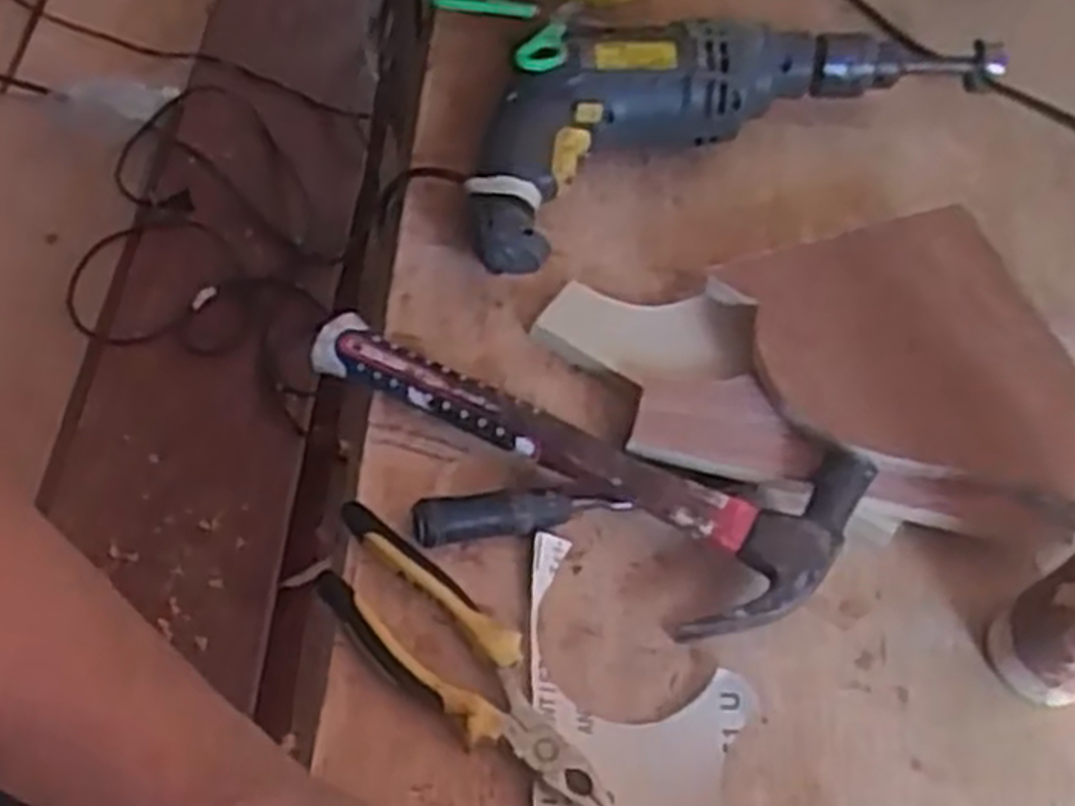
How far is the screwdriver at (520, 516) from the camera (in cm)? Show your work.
Edges: (412, 532), (629, 502)
True size parallel to the image plane: about 12.5 cm
Size in the image = sqrt((629 - 412)^2 + (532 - 502)^2) = 219 px
Focal length: about 1090 px
Distance from the camera = focal length * true size / size in the image = 1090 * 12.5 / 219 = 62.2 cm
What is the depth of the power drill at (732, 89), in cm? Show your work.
Edges: (481, 263), (1001, 48)
True size parallel to the image plane: about 37.7 cm
Size in the image = sqrt((1001 - 481)^2 + (263 - 48)^2) = 563 px
Distance from the camera = focal length * true size / size in the image = 1090 * 37.7 / 563 = 73.0 cm
